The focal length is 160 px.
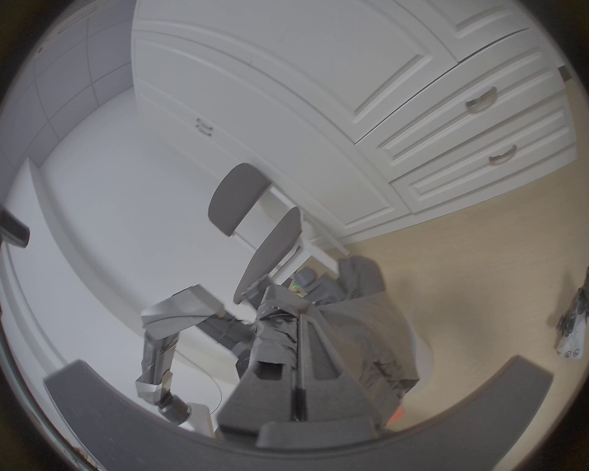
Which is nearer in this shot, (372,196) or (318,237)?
(372,196)

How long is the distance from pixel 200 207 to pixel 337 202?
3.264ft

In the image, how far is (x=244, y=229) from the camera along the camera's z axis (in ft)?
4.010

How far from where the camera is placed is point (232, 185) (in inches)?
29.16

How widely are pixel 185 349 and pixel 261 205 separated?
3.642 ft

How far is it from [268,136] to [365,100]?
387 mm

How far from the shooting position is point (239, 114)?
0.526 meters

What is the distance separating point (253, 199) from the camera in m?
0.762

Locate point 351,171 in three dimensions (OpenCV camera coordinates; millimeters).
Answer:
(213, -244, 550)

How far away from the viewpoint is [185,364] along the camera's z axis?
65.4 cm

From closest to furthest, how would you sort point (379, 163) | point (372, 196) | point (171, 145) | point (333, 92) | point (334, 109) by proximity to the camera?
point (333, 92) → point (334, 109) → point (379, 163) → point (372, 196) → point (171, 145)

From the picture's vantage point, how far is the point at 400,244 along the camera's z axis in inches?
24.48

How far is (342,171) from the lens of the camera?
57.1 centimetres

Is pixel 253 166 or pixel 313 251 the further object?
pixel 253 166

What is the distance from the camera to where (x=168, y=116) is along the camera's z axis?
0.647 metres

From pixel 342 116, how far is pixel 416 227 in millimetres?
543

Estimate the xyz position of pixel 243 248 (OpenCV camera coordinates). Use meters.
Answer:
(-0.393, 0.091, 1.193)

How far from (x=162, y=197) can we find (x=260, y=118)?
3.192 ft

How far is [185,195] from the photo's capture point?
1.039 metres

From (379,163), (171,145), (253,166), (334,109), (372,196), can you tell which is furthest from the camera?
(171,145)

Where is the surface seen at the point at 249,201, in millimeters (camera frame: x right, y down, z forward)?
(-224, -173, 764)

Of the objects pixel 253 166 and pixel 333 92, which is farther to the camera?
pixel 253 166

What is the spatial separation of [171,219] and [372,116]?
1.295 metres
